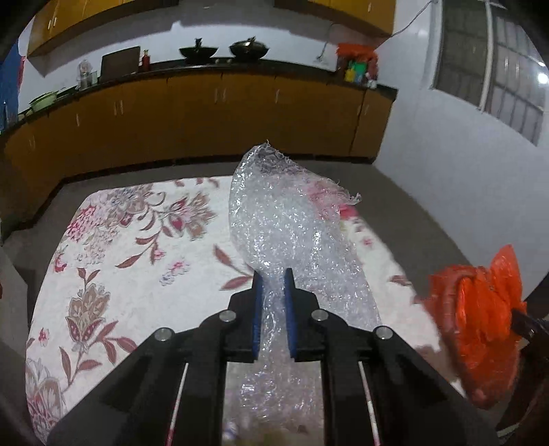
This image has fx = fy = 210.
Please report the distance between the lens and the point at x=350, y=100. 57.4 inches
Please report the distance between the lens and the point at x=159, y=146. 52.0 inches
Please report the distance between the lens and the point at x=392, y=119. 62.9 inches
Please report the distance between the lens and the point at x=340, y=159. 74.6 inches
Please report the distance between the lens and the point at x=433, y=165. 50.1 inches
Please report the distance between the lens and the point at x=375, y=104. 59.5 inches
